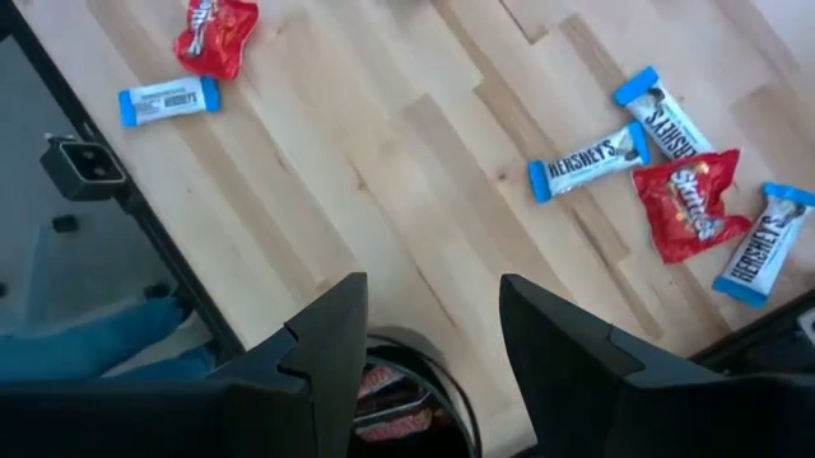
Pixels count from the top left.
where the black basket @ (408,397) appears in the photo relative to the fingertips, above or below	below
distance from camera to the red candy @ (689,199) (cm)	30
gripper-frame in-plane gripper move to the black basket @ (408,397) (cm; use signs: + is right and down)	[-1, +19]
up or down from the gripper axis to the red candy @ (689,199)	down
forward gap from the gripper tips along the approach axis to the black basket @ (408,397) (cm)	17
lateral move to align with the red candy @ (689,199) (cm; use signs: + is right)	+20
